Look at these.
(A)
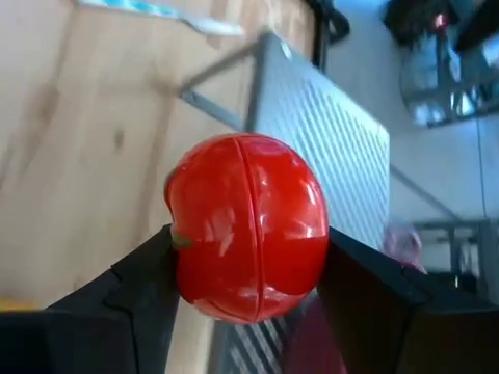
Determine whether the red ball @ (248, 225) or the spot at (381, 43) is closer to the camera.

The red ball @ (248, 225).

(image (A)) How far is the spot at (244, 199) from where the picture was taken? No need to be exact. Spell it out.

Three inches.

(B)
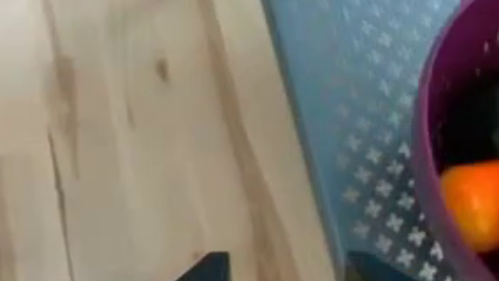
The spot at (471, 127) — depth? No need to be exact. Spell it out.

Nine inches.

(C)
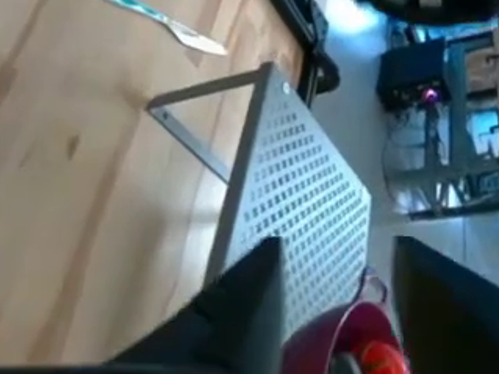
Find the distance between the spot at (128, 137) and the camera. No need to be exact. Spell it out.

Eighteen inches.

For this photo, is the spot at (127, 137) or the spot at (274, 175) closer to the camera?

The spot at (274, 175).

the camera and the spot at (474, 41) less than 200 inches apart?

Yep.

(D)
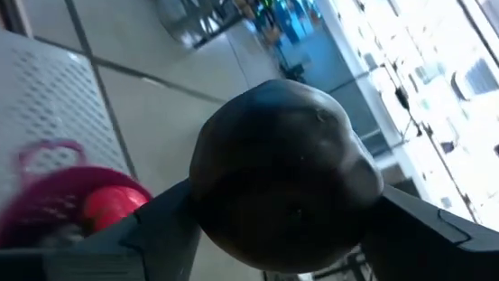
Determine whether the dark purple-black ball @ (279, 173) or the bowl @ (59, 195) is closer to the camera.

The dark purple-black ball.

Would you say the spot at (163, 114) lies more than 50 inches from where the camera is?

Yep.

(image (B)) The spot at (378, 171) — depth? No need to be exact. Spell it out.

Ten inches.

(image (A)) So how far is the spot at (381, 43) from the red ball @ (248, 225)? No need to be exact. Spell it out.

One hundred twenty-nine inches.

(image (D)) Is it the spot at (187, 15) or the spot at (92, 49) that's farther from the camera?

The spot at (187, 15).

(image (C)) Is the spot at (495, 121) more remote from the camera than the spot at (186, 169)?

Yep.

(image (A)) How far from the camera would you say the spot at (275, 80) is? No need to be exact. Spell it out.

Eleven inches.

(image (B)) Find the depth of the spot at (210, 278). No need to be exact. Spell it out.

Four inches.

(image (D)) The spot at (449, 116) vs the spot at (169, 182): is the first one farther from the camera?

Yep.

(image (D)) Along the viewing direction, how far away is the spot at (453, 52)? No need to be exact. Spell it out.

One hundred fifty-one inches.

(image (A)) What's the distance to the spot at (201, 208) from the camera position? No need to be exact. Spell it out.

Three inches.

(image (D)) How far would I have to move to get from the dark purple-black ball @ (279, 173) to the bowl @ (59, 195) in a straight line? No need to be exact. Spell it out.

Seven inches.

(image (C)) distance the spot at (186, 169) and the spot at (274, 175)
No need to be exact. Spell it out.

Six inches.

